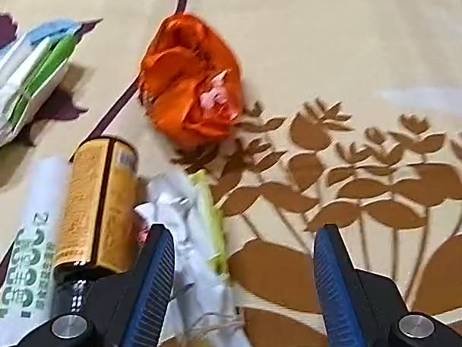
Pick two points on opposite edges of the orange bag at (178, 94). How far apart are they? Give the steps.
Actual size ≈ 4.3 cm
Edges: (153, 122), (226, 45)
Apparent size = sqrt((226 - 153)^2 + (122 - 45)^2) = 106 px
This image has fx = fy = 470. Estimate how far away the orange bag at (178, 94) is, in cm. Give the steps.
Distance from the camera = focal length * actual size / apparent size = 470 * 4.3 / 106 = 19.1 cm
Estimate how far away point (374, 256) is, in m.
0.152
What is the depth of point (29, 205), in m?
0.155
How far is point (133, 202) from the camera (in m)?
0.153
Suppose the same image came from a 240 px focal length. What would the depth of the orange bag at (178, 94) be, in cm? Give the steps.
Distance from the camera = focal length * actual size / apparent size = 240 * 4.3 / 106 = 9.7 cm
